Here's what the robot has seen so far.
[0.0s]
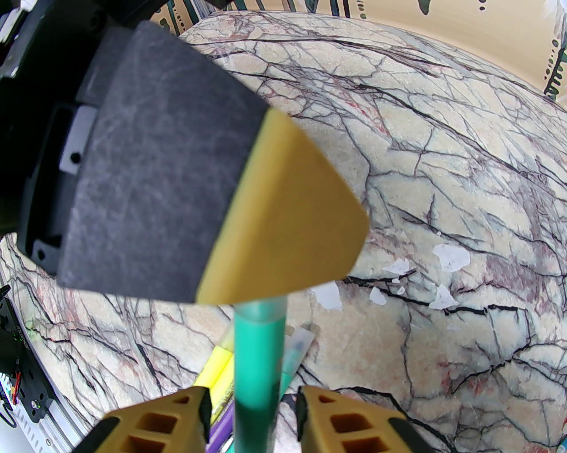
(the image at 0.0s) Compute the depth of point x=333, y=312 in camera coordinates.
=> Close to 21.3cm.
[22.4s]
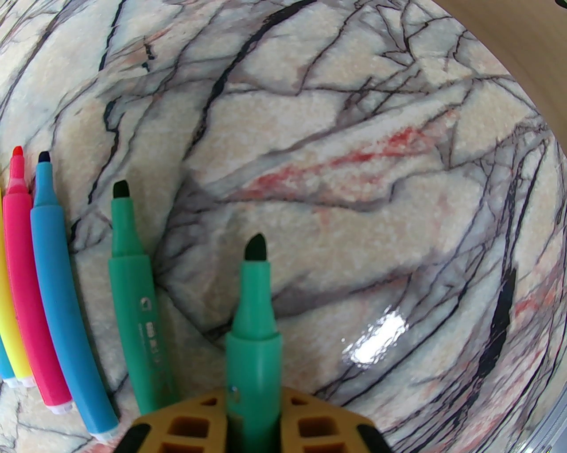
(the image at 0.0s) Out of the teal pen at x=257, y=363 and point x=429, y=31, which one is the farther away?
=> I'd go with point x=429, y=31.
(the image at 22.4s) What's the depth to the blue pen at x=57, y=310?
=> Approximately 8.8cm.
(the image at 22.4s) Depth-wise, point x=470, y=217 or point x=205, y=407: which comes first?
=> The closer one is point x=205, y=407.
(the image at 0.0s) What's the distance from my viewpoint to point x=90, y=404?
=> That's 22.1cm.
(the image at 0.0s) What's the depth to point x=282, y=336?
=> Close to 8.1cm.
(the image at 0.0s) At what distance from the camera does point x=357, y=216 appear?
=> Somewhere near 6.1cm.
